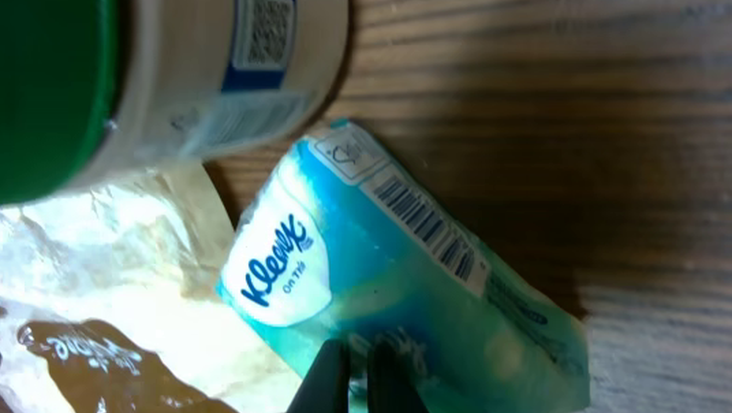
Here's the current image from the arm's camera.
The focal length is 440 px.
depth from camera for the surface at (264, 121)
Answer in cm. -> 9.1
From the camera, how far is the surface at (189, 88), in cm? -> 6.5
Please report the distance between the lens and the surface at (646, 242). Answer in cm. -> 9.0
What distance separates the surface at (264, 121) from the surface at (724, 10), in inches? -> 3.4
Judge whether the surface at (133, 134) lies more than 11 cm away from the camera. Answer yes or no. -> No
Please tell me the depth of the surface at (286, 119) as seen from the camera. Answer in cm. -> 9.8
